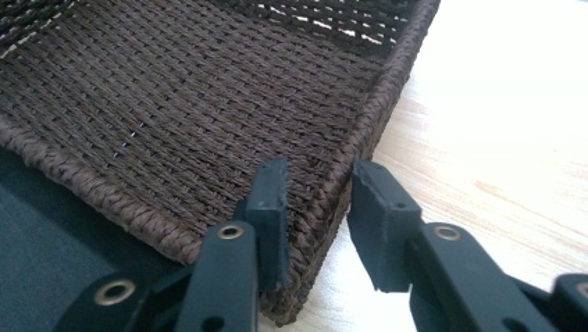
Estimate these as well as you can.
**How far from the camera would you say the spot at (473, 131) is?
A. 4.7 in
B. 42.4 in
C. 20.4 in
D. 9.8 in**
D. 9.8 in

**I'd like to know which is nearer the camera: the spot at (124, 59) or the spot at (238, 234).
A. the spot at (238, 234)
B. the spot at (124, 59)**
A. the spot at (238, 234)

**The spot at (498, 203) from the spot at (20, 96), distance?
A. 136.9 in
B. 16.0 in
C. 66.9 in
D. 32.7 in**
B. 16.0 in

**Judging from the image, how far is the spot at (243, 266) from the spot at (238, 234)?**
0.4 in

**Can you tell how far the spot at (20, 96) is from the camera?
A. 10.6 in
B. 17.3 in**
A. 10.6 in

**Camera-to-spot at (498, 203) range?
A. 4.3 in
B. 8.5 in
C. 2.1 in**
B. 8.5 in

**Find the distance between the spot at (473, 131) and the spot at (157, 177).
A. 10.0 in
B. 16.3 in**
A. 10.0 in

**Tell me which of the spot at (157, 177) and the spot at (243, 266) is more distant from the lens.
A. the spot at (157, 177)
B. the spot at (243, 266)**
A. the spot at (157, 177)

